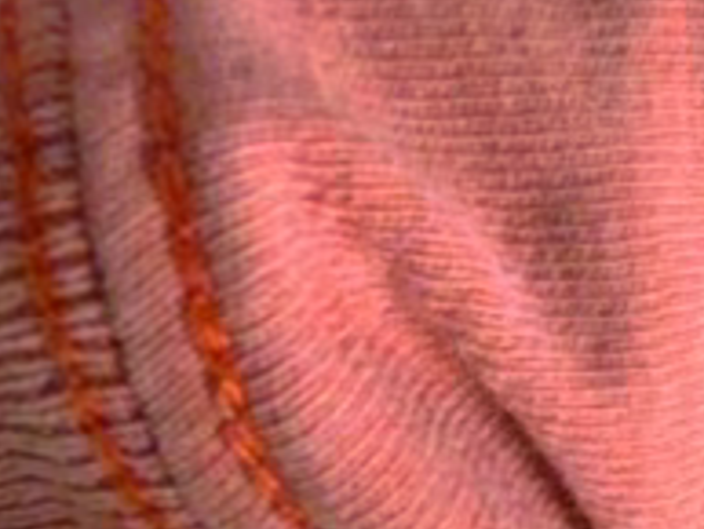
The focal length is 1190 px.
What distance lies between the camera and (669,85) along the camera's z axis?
7.4cm

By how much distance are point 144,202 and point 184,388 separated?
1.0 centimetres

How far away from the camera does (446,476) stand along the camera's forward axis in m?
0.072

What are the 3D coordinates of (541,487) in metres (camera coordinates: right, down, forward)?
(0.012, 0.014, 0.075)

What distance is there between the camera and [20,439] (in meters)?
0.071

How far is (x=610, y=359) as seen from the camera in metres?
0.075

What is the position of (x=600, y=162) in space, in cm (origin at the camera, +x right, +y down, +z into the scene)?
(1.6, -0.6, 7.4)

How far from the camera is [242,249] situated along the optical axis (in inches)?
2.67

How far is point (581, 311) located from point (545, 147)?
10mm

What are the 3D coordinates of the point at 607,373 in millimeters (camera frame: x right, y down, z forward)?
(16, 7, 74)

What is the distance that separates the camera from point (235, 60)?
6.9 centimetres

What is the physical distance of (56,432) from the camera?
0.070 metres

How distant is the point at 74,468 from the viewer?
0.232 ft

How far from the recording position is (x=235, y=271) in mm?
68
